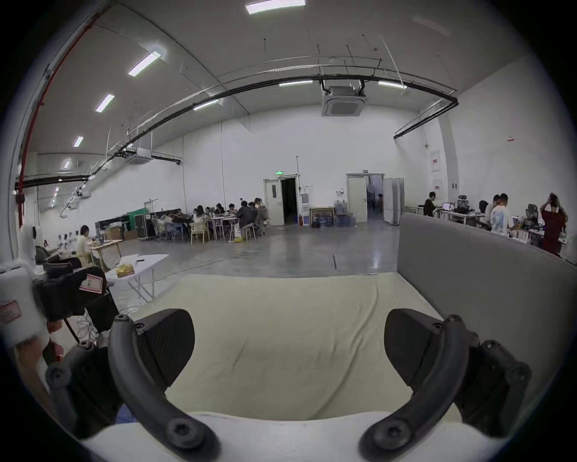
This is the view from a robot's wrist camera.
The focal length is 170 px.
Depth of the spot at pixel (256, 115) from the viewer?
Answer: Estimated at 660cm.
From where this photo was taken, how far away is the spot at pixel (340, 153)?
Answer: Close to 656cm.
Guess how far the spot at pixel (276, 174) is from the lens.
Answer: 710cm, roughly.
